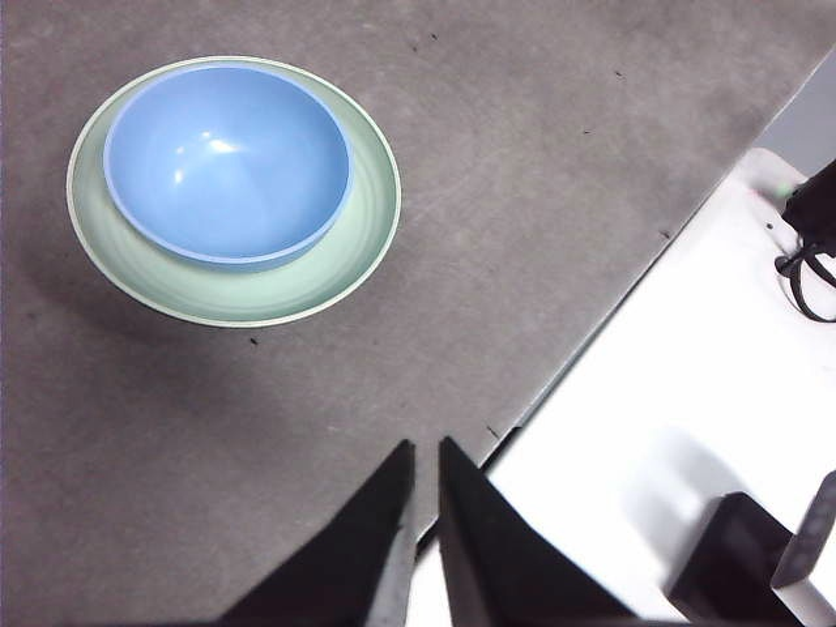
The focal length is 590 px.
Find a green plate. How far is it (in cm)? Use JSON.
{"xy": [354, 250], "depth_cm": 38.8}
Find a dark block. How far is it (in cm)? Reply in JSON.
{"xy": [732, 568], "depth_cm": 37.3}
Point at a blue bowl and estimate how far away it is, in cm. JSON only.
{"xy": [225, 162], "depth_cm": 40.9}
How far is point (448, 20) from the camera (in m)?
0.504
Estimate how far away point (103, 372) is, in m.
0.339
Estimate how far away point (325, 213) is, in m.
0.379
